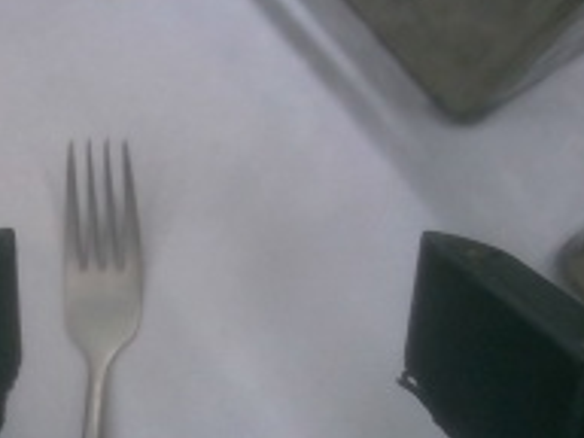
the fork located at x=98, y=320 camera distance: 19.4 centimeters
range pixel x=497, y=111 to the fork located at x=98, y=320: 14.3 centimeters
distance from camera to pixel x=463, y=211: 21.9 centimeters
